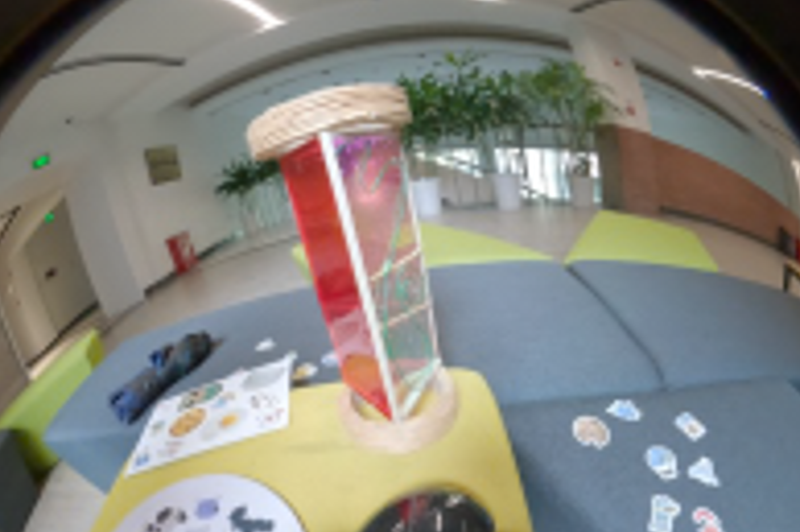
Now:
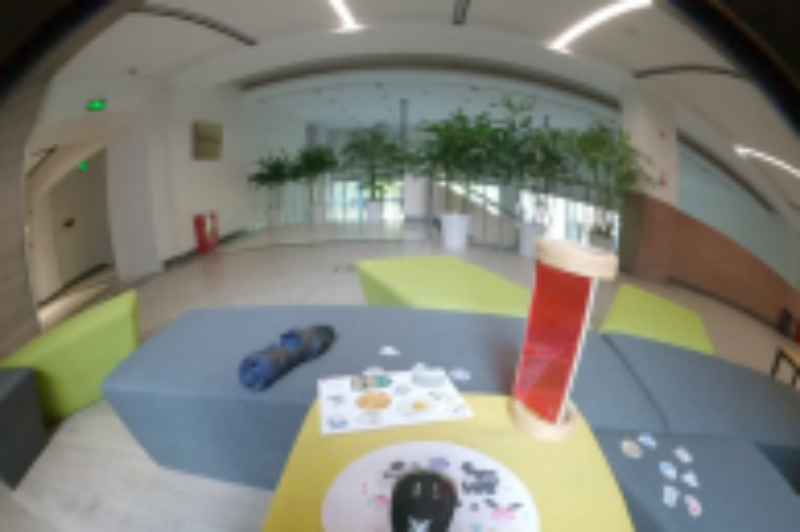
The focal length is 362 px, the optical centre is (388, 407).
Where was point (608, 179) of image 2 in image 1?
[574, 115]
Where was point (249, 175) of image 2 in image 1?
[215, 187]
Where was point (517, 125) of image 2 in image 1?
[465, 79]
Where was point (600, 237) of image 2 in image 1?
[579, 177]
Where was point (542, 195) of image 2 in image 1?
[514, 146]
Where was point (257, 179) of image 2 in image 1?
[225, 189]
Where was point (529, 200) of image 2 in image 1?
[500, 151]
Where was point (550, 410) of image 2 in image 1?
[378, 399]
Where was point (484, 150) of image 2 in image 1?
[436, 109]
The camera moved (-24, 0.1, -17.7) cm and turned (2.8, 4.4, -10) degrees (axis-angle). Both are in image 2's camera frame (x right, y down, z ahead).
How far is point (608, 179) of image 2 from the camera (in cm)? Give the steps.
Match in image 1: (574, 115)
Lens distortion: too large to triangulate
Depth by eye ≈ 292.1 cm
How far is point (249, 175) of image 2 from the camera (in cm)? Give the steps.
Match in image 1: (215, 187)
Lens distortion: too large to triangulate
Depth by eye ≈ 502.9 cm
